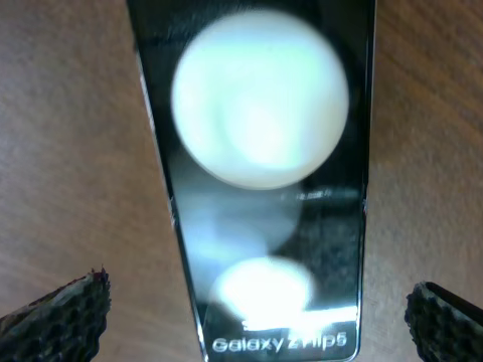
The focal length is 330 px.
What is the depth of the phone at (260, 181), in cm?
11.8
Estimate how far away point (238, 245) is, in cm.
12.6
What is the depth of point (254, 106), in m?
0.11
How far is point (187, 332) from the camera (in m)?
0.15
